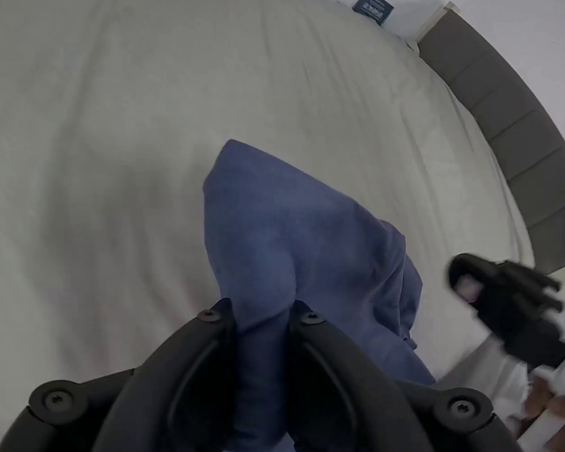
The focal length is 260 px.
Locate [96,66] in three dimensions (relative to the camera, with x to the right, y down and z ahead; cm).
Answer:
(-18.4, -15.1, 17.4)

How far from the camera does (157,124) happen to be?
19.5 cm

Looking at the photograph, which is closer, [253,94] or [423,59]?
[253,94]

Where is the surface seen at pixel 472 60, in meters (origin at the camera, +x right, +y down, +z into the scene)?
(0.768, -0.609, 0.689)

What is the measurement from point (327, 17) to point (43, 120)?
0.69m

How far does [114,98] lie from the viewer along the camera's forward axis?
0.18m

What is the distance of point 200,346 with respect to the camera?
0.07m

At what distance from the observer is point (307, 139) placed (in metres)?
0.28

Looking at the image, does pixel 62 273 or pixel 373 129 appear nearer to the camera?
pixel 62 273

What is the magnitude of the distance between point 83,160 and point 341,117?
1.050 feet

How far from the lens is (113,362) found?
12.8 centimetres

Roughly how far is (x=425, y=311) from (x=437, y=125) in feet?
1.56

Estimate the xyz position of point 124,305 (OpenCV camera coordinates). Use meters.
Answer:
(-0.101, 0.055, 0.144)

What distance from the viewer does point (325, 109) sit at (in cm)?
32.5

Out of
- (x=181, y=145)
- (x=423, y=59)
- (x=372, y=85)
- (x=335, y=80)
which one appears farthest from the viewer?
(x=423, y=59)

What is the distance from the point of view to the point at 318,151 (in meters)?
0.29

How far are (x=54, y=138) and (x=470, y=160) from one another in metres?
0.83

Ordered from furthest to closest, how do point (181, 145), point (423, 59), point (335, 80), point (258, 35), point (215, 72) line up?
point (423, 59) → point (335, 80) → point (258, 35) → point (215, 72) → point (181, 145)

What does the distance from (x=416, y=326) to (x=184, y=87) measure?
0.37 metres

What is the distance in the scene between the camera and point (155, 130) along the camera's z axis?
193mm

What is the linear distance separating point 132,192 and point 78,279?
0.07 metres

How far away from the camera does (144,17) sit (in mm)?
221
